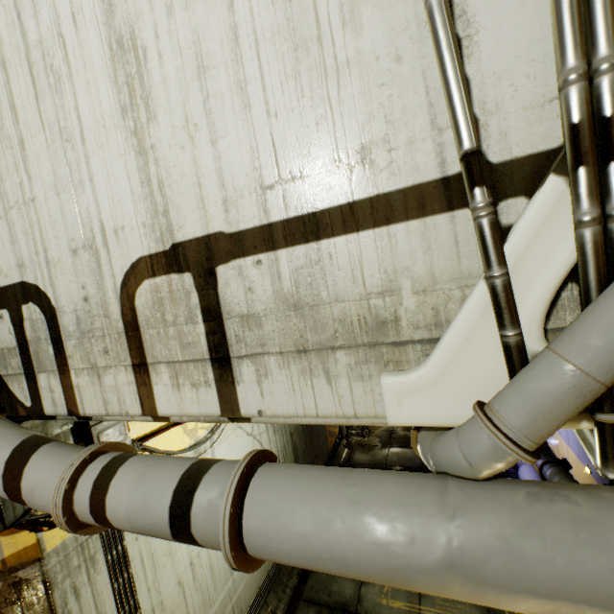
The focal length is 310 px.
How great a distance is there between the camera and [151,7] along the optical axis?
2141mm

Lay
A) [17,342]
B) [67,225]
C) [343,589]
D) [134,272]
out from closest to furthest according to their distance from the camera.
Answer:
1. [134,272]
2. [67,225]
3. [17,342]
4. [343,589]

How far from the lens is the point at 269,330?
2137mm

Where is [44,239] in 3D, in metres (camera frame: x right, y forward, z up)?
(-2.45, 2.87, 0.63)

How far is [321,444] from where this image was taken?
12.6 m

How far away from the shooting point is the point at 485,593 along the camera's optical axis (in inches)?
49.8

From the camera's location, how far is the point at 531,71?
1.45m

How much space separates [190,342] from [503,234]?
2.19 m

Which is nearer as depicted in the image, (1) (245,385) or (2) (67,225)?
(1) (245,385)

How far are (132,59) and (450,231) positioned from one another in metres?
2.56

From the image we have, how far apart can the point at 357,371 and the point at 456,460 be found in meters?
0.69

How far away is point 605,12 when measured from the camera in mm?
1228

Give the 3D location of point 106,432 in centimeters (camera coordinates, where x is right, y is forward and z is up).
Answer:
(-296, 454, -185)

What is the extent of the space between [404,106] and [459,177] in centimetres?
49

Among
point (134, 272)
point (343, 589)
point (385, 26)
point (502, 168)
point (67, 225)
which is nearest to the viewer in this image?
point (502, 168)

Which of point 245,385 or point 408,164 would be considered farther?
point 245,385

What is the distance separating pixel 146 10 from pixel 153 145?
89 centimetres

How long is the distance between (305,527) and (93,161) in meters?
3.05

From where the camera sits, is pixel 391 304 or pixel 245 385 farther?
pixel 245 385

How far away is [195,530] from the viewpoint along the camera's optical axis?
181cm

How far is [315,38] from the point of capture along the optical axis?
1.78 m

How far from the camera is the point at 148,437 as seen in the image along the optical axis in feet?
17.1

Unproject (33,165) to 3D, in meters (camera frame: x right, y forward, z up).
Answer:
(-2.49, 2.79, 1.29)
